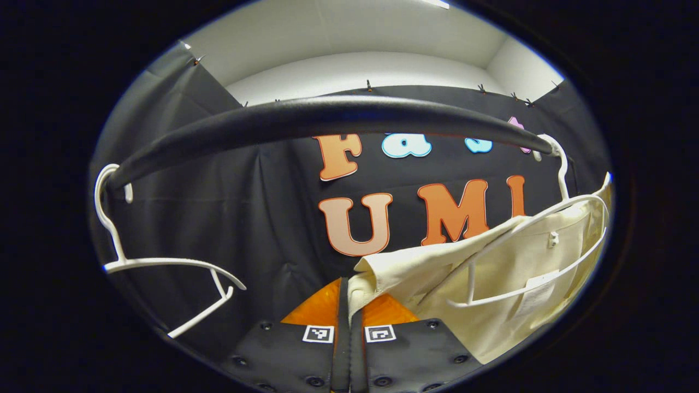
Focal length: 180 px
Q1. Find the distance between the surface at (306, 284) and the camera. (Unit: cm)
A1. About 83 cm

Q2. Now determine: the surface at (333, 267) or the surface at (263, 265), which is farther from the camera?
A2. The surface at (333, 267)

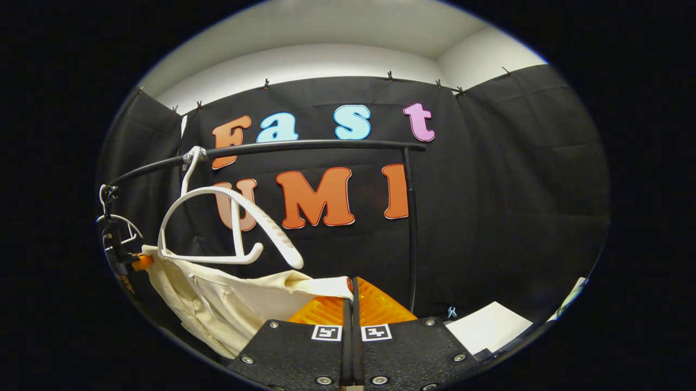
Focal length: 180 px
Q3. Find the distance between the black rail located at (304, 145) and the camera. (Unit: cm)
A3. About 29 cm

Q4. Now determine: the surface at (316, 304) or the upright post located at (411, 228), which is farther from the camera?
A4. The upright post located at (411, 228)

